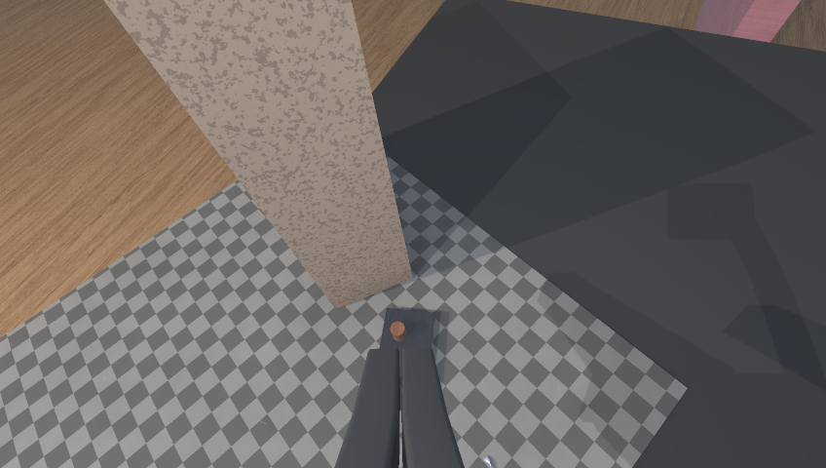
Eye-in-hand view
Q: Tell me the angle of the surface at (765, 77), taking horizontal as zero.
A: 0 degrees
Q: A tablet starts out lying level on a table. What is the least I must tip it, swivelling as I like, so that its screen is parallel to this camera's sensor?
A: 32 degrees
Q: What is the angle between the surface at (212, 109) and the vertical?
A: 0 degrees
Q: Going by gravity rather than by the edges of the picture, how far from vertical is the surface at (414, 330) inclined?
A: 90 degrees
